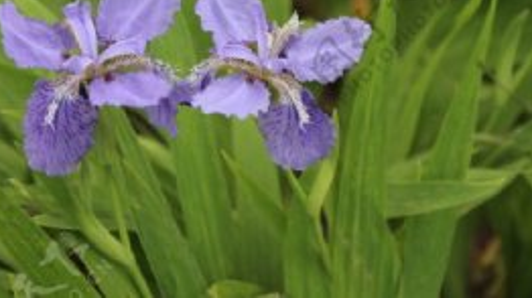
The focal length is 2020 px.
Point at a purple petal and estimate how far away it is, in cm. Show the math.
Location: (57, 130)
Endpoints: (49, 82), (59, 173)
Apparent size = sqrt((59 - 49)^2 + (173 - 82)^2) = 92 px
True size ≈ 3.9 cm
Depth = focal length * true size / apparent size = 2020 * 3.9 / 92 = 85.6 cm
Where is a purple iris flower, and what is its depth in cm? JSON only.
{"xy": [94, 65], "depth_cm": 86.6}
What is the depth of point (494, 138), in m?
1.139
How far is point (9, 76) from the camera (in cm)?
104.7
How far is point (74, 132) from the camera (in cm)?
87.3
